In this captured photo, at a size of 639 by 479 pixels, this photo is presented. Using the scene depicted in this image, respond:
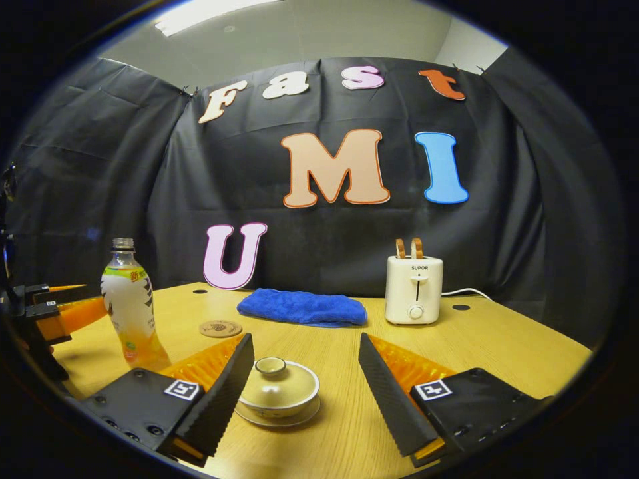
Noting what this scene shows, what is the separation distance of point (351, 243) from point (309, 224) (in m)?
0.177

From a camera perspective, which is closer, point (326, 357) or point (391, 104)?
point (326, 357)

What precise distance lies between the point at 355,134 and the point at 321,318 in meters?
0.759

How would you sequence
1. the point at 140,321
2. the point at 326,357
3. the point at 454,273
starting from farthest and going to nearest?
1. the point at 454,273
2. the point at 326,357
3. the point at 140,321

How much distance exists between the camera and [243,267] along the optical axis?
2.868 ft

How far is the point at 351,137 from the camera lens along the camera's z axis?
29.73 inches

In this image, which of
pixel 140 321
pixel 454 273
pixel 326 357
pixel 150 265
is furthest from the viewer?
pixel 150 265

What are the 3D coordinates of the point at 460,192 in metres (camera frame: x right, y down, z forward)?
(0.495, -0.188, 0.606)

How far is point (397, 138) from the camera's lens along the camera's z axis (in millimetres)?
697

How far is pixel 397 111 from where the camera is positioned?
2.272 ft

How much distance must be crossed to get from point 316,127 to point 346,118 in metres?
0.140

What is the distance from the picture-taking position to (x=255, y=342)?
14.07 inches

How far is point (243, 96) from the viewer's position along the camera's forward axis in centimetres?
94.8

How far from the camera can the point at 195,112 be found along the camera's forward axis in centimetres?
100.4

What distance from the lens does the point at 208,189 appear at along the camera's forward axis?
0.948 m

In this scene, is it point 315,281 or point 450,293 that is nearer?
point 450,293

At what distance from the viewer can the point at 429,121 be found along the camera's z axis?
2.105 feet

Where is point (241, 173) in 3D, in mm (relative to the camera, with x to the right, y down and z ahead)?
(-363, -353, 909)

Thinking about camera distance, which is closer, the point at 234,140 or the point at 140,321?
the point at 140,321

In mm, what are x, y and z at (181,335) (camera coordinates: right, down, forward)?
(-284, 225, 328)

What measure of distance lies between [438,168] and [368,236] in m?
0.391

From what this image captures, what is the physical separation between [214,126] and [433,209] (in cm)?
126.4

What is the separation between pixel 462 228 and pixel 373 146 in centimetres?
47.3
